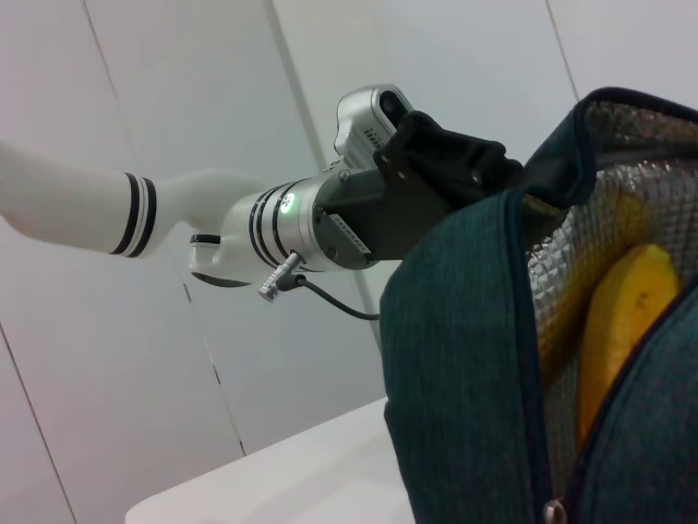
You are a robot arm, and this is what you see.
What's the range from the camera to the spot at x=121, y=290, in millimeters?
That's 1338 mm.
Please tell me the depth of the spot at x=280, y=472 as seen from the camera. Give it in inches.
The depth is 26.4 in.
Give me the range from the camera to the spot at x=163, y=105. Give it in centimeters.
It's 134.2 cm away.
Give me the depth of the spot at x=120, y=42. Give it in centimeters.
I'd estimate 132.9 cm.
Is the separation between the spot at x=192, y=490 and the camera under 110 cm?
Yes.
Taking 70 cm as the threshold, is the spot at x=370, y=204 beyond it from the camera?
No.
